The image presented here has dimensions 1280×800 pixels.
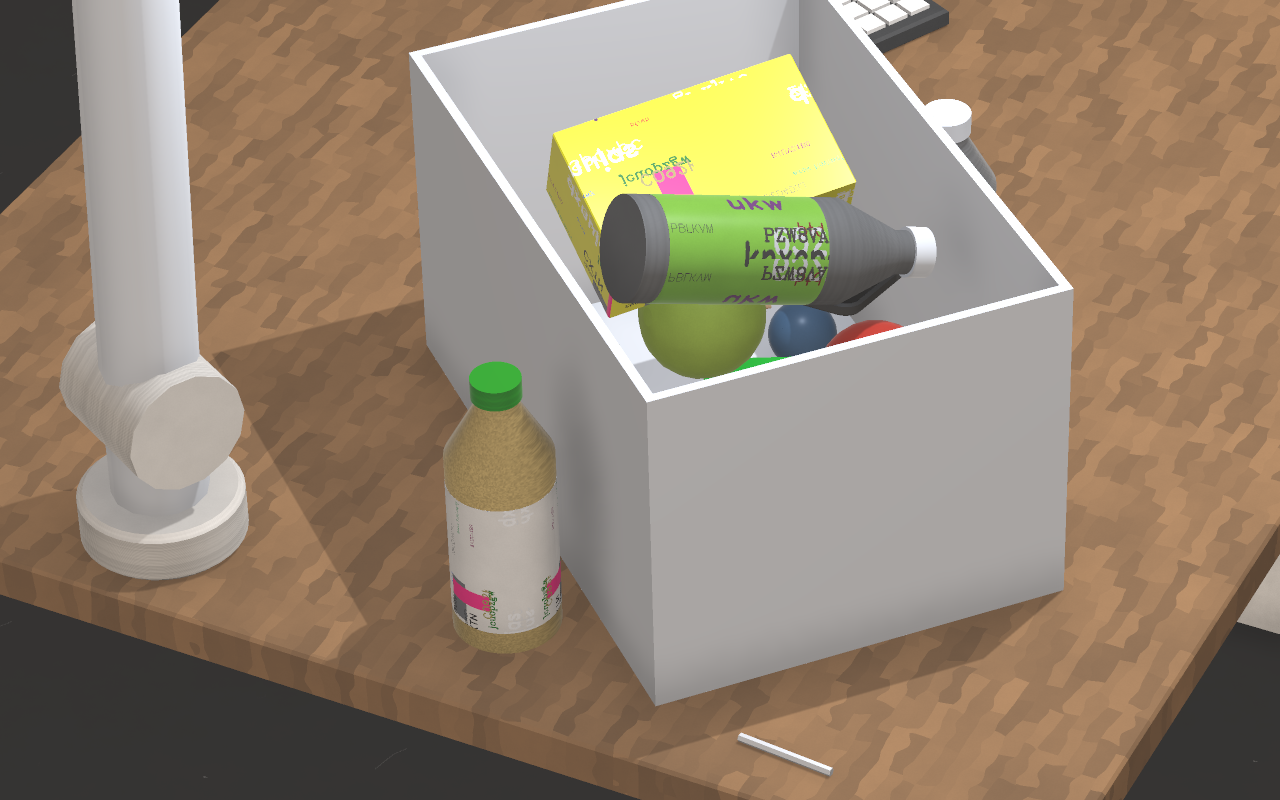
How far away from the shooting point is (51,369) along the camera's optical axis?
3250 millimetres

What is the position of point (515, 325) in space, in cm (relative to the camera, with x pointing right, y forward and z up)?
(-7.3, 305.6, 4.4)

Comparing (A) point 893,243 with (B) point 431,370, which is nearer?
(A) point 893,243

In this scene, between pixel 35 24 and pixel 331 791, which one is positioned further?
pixel 35 24

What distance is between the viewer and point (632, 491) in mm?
2914

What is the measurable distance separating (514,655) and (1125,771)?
0.363 m

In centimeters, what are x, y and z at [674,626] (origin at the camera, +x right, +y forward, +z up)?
(2.0, 294.9, -12.9)

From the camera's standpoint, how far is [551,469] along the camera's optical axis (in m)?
2.963

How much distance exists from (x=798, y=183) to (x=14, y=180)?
207.0 cm

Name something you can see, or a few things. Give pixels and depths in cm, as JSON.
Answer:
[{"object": "ball", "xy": [800, 330], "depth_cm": 319.9}, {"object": "bottle", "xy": [502, 519], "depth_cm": 295.9}]

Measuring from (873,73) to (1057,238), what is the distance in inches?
10.54

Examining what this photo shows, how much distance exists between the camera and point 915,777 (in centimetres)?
292.5

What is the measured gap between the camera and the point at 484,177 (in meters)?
3.039

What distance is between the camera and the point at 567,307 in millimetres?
2944

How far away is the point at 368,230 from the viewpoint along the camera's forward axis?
336.1cm

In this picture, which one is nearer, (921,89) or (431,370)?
(431,370)

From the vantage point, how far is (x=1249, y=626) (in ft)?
14.483

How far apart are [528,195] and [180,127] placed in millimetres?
344
